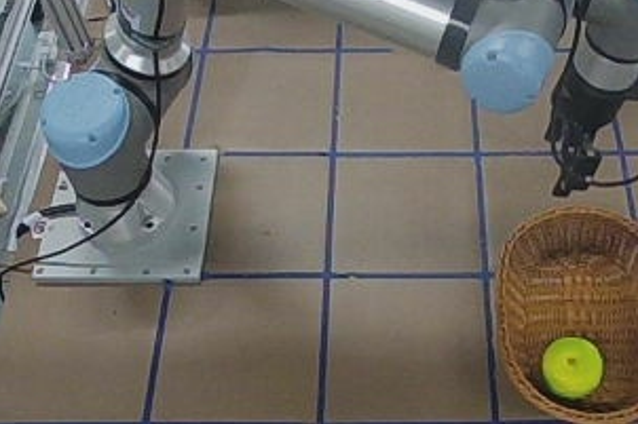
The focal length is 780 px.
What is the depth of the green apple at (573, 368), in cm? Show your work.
True size ≈ 7.7 cm
Endpoints: (543, 368), (603, 368)
Size in the image = 603 − 543 = 60 px
Depth = focal length × true size / size in the image = 780 × 7.7 / 60 = 100.1 cm
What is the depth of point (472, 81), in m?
0.71
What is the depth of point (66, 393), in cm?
108.8
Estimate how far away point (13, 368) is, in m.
1.11
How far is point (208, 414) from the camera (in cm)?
107.2
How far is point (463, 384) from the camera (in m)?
1.09
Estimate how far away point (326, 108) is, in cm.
134.9
